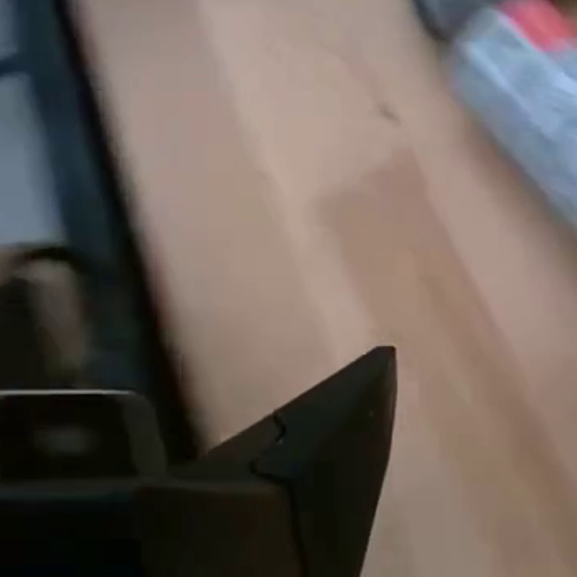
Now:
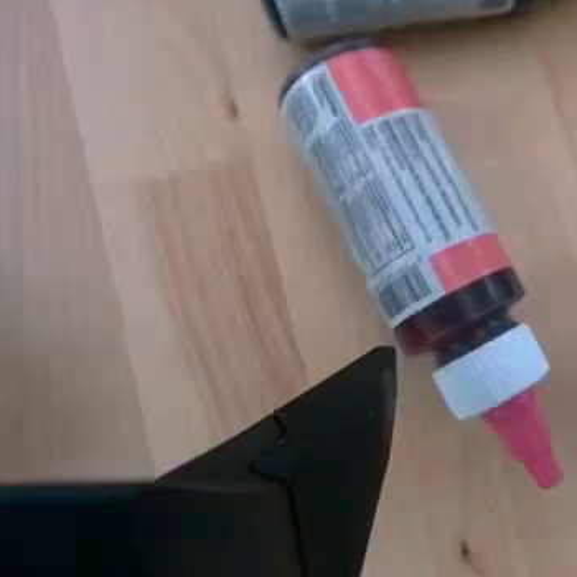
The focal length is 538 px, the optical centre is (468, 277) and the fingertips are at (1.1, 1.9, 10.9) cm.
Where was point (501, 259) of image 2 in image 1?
out of view
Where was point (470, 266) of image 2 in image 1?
out of view
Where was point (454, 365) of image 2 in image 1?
out of view
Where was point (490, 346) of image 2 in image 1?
out of view
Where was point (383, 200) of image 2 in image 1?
out of view
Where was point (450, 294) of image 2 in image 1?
out of view
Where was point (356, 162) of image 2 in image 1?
[549, 94]
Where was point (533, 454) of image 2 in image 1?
out of view
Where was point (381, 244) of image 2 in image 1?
out of view
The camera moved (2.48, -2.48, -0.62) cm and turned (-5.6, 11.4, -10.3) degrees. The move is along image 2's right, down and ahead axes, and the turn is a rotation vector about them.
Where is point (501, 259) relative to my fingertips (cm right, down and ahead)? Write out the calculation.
In image 1: out of view, so can't triangulate
Depth by eye ≈ 13.2 cm
Right of the camera = (x - centre x) * depth / focal length = (501 - 468) * 13.2 / 538 = 0.8 cm
Down from the camera = (y - centre y) * depth / focal length = (259 - 277) * 13.2 / 538 = -0.4 cm
Offset = (right, down, depth) - fingertips = (0.8, -0.4, 13.2) - (1.1, 1.9, 10.9) = (-0.3, -2.3, 2.3) cm
Would closing now pinch that exact spot? no
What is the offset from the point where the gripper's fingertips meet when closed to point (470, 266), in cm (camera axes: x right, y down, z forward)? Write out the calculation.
In image 1: out of view, so can't triangulate
Depth by eye ≈ 12.6 cm
Right of the camera = (x - centre x) * depth / focal length = (470 - 468) * 12.6 / 538 = 0.0 cm
Down from the camera = (y - centre y) * depth / focal length = (266 - 277) * 12.6 / 538 = -0.3 cm
Offset = (right, down, depth) - fingertips = (0.0, -0.3, 12.6) - (1.1, 1.9, 10.9) = (-1.1, -2.2, 1.7) cm
Would closing now pinch that exact spot? no
